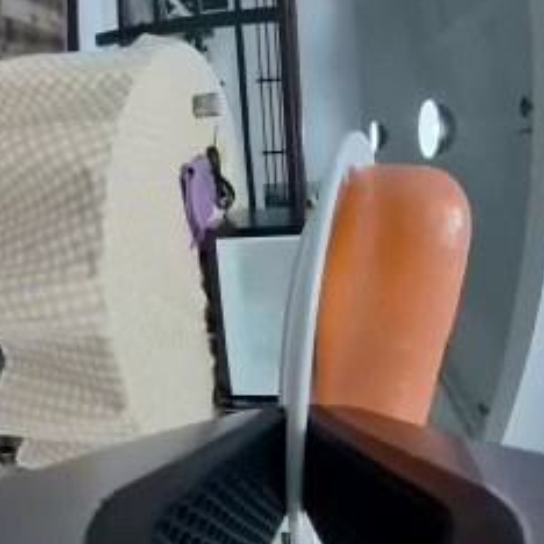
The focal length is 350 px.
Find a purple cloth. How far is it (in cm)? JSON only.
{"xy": [198, 189], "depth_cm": 65.7}
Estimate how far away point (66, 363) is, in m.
0.381
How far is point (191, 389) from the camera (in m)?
0.602
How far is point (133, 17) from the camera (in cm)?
132.6
